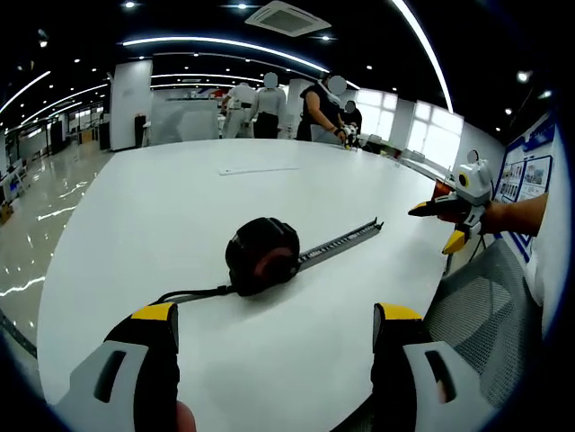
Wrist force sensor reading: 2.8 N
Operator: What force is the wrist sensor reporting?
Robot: 2.8 N
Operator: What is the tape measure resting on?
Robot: The tape measure is resting on a white table.
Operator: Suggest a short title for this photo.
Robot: Workspace with a White Table
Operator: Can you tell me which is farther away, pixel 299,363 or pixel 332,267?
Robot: Pixel 332,267
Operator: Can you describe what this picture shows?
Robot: A fisheye view from a gripper shows a dark tape measure with its tape partly extended on a white table, with several people standing in the background of a large, brightly lit room.
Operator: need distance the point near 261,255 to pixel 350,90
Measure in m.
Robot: 7.343 metres
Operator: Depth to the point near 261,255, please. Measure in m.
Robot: 0.185 metres
